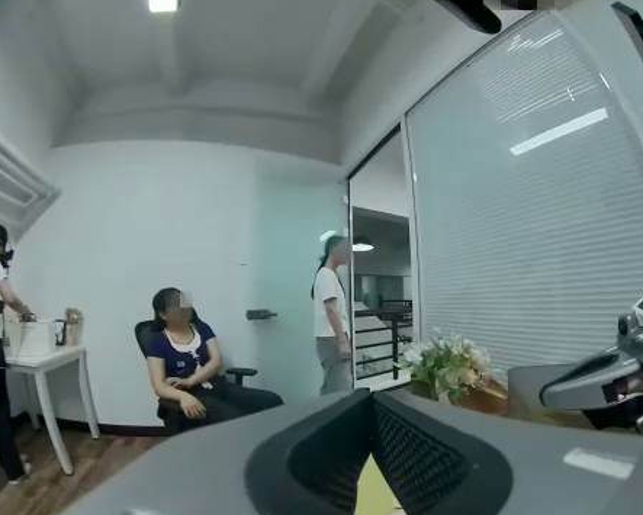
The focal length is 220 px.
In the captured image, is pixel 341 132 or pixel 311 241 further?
pixel 341 132

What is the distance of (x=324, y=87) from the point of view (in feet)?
7.52

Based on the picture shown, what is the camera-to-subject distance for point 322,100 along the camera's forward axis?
250.9cm

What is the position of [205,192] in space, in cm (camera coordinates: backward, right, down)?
(-186.2, -101.6, -57.5)

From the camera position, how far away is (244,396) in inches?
45.87

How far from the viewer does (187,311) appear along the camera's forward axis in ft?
4.24

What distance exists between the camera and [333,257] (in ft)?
5.48

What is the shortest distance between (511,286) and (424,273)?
19.53 inches

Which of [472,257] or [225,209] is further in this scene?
[225,209]

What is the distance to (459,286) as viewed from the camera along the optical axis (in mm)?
908

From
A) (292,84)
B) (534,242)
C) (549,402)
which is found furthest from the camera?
(292,84)

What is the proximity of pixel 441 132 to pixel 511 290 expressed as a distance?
0.96 m

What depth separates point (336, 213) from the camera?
2170 millimetres

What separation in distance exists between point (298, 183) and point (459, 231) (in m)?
1.59

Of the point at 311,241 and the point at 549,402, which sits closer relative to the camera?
the point at 549,402

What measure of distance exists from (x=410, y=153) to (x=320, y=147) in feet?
4.23

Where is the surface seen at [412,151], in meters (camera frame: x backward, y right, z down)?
(-1.299, 0.568, -0.711)

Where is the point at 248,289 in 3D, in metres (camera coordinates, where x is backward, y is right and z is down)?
(-1.822, -0.608, 0.256)

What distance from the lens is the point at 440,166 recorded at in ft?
3.55

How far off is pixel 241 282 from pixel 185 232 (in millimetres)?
630

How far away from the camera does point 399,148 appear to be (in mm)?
1992

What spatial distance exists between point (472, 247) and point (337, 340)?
1.01 m

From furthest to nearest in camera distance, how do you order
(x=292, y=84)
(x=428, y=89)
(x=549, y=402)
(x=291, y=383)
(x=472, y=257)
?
(x=292, y=84) → (x=291, y=383) → (x=428, y=89) → (x=472, y=257) → (x=549, y=402)
